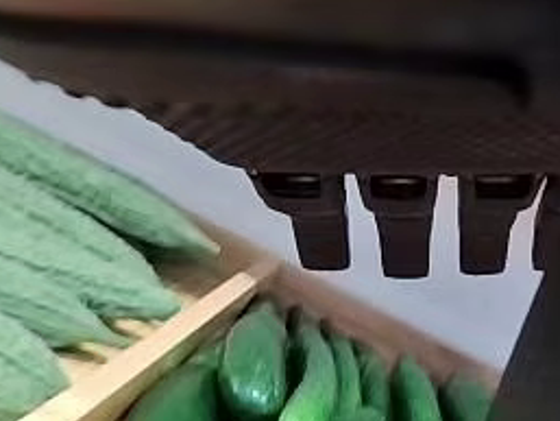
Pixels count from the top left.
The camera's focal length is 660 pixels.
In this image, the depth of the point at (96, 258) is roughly 48.8 centimetres.
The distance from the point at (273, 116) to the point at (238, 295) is 47.2 centimetres.
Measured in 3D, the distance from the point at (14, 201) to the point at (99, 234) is 5.9 centimetres.
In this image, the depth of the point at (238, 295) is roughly 54.1 centimetres.
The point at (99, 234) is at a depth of 55.3 centimetres.
